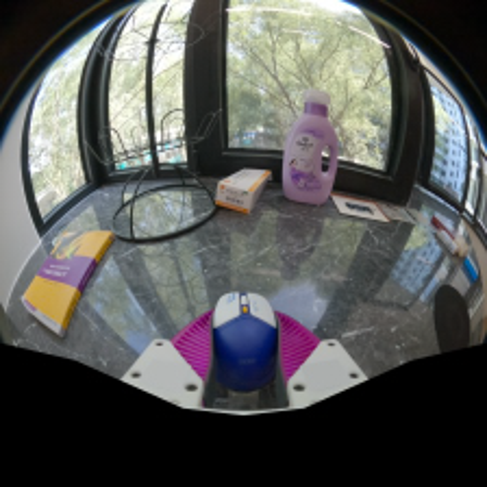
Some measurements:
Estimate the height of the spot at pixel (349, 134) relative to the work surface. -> It's 183 mm up.
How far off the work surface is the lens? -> The camera is at 193 mm.
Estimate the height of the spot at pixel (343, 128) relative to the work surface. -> It's 197 mm up.
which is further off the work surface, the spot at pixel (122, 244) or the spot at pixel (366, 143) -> The spot at pixel (366, 143) is higher.
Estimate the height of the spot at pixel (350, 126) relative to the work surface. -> It's 210 mm up.
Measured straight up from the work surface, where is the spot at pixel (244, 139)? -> Its height is 120 mm.
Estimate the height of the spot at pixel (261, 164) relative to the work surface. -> Its height is 60 mm.
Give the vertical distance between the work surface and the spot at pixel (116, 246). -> It's 0 mm up.
